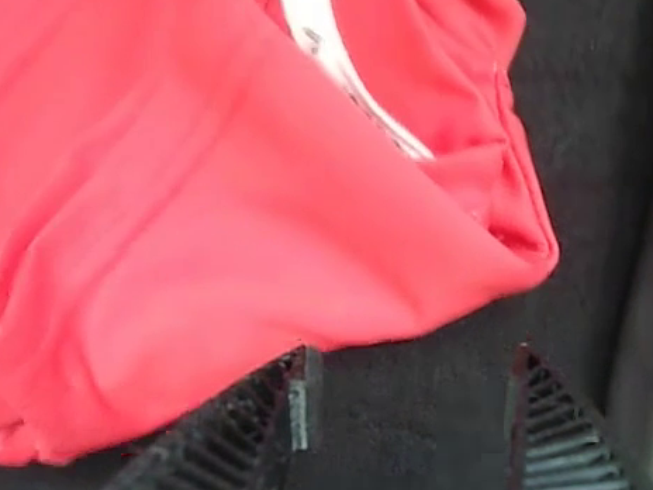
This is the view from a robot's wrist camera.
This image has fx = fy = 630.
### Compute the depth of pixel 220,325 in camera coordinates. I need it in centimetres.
About 15.6 cm.

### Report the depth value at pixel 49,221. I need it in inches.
About 6.1 in.

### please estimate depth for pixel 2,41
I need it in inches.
About 6.2 in.

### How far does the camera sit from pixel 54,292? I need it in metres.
About 0.157 m.

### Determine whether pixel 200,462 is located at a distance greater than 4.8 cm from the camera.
Yep.

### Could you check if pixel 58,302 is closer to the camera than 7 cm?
Nope.

